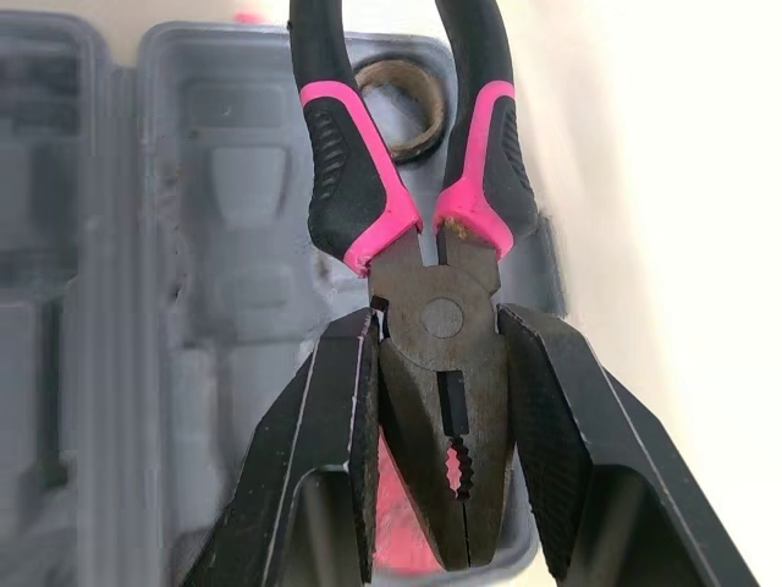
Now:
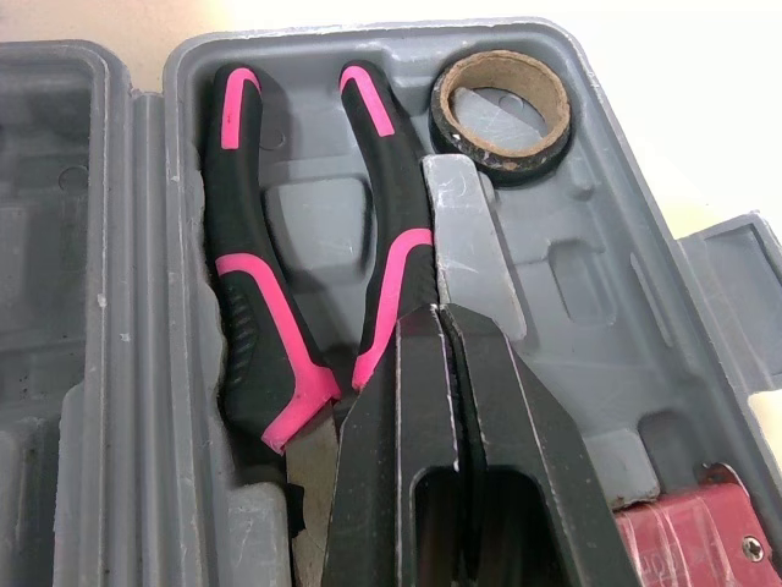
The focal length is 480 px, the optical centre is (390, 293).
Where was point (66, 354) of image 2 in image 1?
[62, 256]
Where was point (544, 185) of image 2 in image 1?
[414, 170]
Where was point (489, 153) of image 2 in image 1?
hidden
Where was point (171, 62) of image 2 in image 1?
[145, 42]
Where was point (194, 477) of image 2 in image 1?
[156, 340]
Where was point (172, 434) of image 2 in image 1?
[142, 314]
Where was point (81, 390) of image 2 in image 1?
[78, 281]
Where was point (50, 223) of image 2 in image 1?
[45, 158]
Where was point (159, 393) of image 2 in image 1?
[133, 287]
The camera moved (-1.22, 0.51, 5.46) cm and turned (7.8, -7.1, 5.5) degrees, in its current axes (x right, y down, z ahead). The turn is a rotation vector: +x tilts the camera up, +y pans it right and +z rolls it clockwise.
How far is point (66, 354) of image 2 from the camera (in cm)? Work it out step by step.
In image 1: (62, 256)
Lens distortion: small
With the camera's turn undone = (62, 256) rotated by (-7.8, 7.1, -5.5) degrees = (143, 348)
Parallax in x = 143 - 66 = 77 px
Pixels from centre = 143 - 390 = -247 px
Depth = (focal length * move right - pixels from centre * move ahead) / parallax = (480 * (-1.22) - (-247) * 5.46) / 77 = (-585.6 - (-1348.62)) / 77 = 763.02 / 77 = 9.9 cm
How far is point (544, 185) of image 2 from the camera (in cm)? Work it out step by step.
In image 1: (414, 170)
Lens distortion: small
With the camera's turn undone = (414, 170) rotated by (-7.8, 7.1, -5.5) degrees = (464, 232)
Parallax in x = 464 - 544 = -80 px
Pixels from centre = 464 - 390 = 74 px
Depth = (focal length * move right - pixels from centre * move ahead) / parallax = (480 * (-1.22) - 74 * 5.46) / (-80) = (-585.6 - 404.04) / (-80) = -989.64 / (-80) = 12.4 cm
